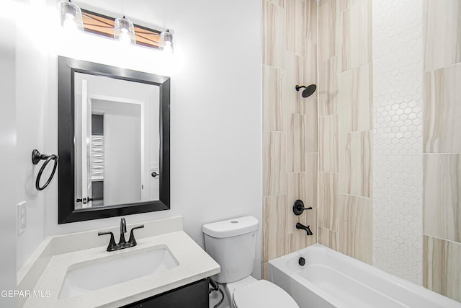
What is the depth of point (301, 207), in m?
1.903
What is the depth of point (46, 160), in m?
0.916
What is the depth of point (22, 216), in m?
0.797
